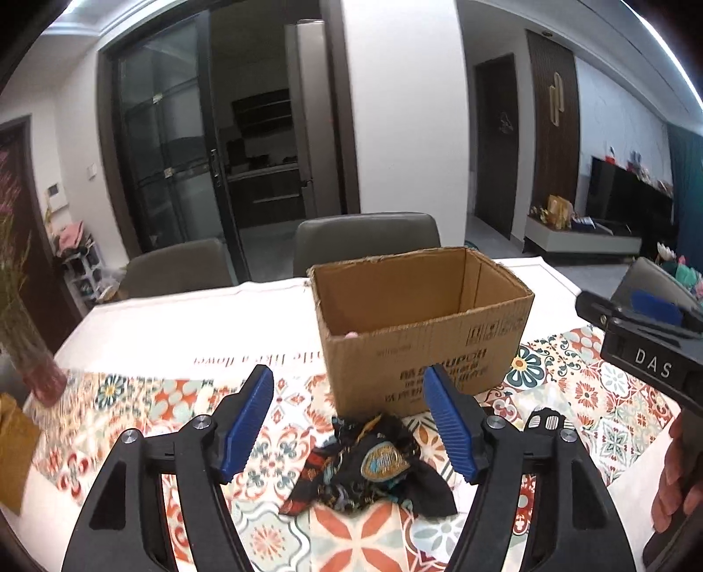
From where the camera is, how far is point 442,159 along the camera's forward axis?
1.182 meters

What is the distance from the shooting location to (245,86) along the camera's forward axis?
2393mm

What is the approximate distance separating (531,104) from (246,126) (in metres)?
3.263

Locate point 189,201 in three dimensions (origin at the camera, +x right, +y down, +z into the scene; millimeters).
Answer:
(-965, -590, 1355)

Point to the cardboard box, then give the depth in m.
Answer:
(421,329), 0.226 m

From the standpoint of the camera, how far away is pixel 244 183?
116.99 inches

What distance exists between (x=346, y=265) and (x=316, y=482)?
0.258 m

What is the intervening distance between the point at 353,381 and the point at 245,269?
153.2cm

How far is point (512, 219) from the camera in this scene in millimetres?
2442

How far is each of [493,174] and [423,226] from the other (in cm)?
282.9

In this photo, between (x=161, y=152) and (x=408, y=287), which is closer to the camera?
(x=408, y=287)

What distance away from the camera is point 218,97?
241.7 centimetres

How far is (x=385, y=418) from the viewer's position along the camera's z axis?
261 millimetres

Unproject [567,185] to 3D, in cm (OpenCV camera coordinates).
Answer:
(218.5, -113.5, 185.1)

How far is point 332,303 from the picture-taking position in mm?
365

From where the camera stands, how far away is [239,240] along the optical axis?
5.037 feet

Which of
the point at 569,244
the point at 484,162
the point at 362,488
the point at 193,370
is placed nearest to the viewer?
the point at 362,488

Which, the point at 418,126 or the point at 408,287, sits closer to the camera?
the point at 408,287

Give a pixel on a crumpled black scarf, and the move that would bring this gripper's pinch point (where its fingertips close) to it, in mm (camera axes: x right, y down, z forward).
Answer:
[372,465], offset (22, 116, 81)
